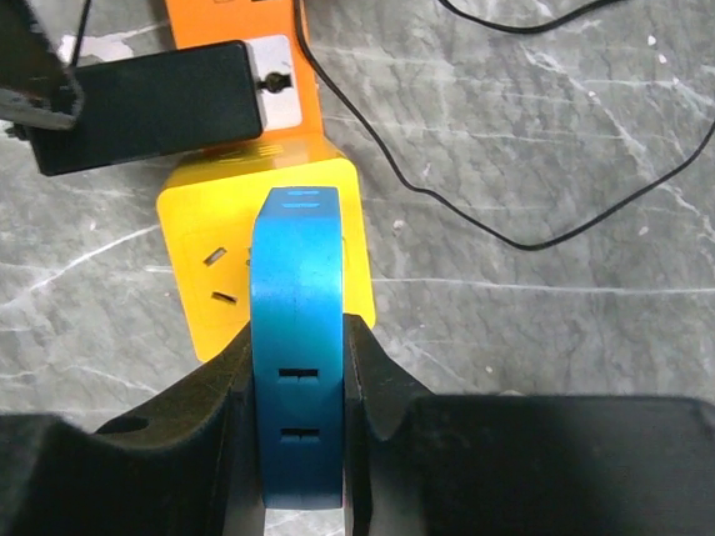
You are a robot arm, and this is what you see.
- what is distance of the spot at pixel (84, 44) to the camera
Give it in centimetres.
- 21.4 cm
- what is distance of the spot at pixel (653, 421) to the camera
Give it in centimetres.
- 3.4 cm
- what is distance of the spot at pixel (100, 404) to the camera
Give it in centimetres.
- 26.8 cm
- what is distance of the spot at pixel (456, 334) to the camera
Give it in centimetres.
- 29.0 cm
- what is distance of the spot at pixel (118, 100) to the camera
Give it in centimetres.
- 15.6 cm
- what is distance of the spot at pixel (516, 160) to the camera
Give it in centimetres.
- 26.3 cm
